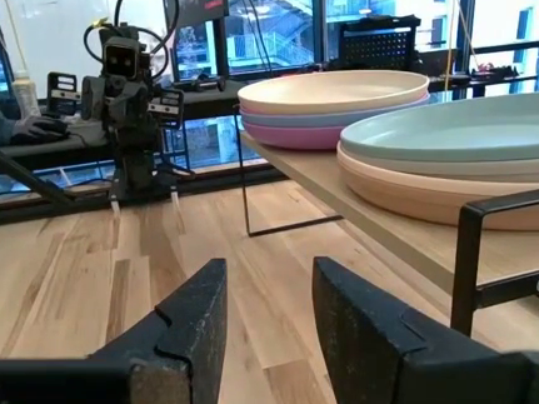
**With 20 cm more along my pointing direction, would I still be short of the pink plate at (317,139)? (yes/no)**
Yes.

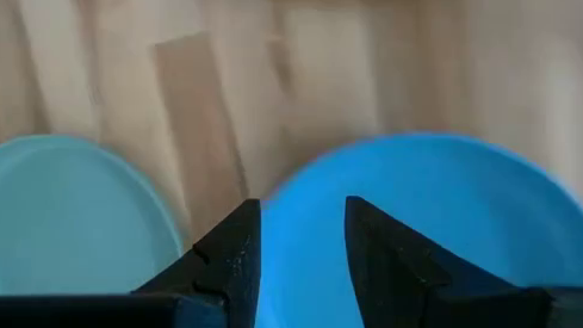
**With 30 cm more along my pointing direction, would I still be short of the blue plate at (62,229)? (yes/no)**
No.

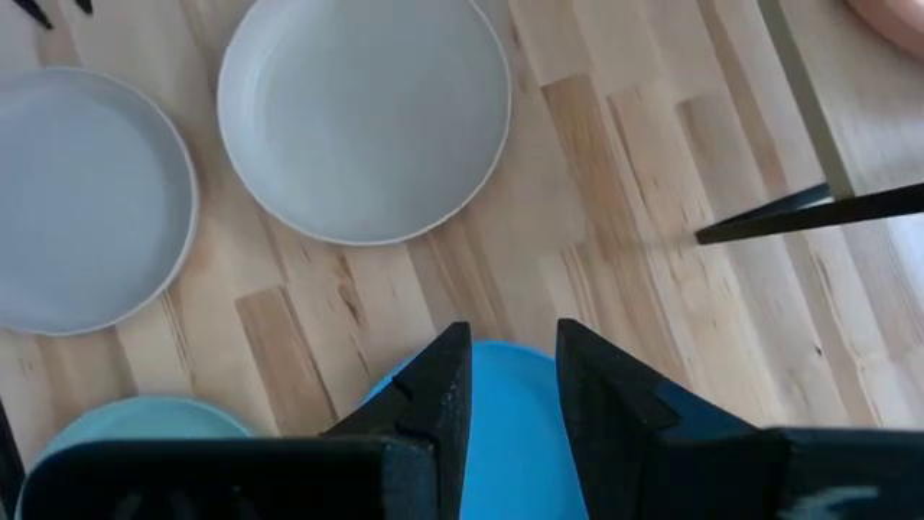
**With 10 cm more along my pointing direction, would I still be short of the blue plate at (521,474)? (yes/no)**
Yes.

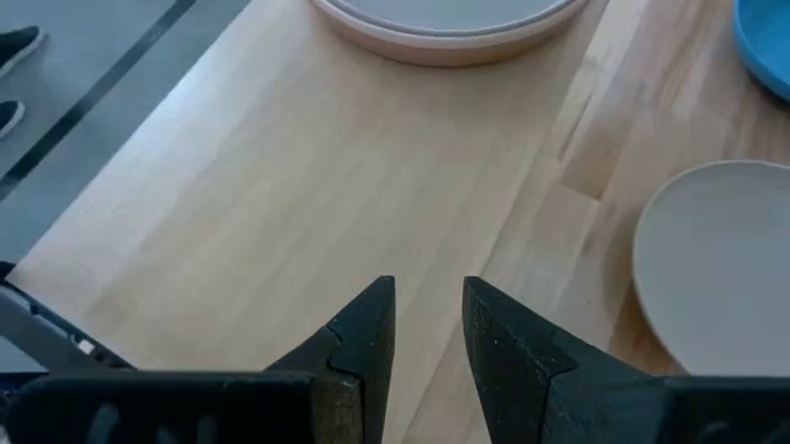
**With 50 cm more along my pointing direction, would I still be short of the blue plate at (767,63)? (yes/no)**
No.

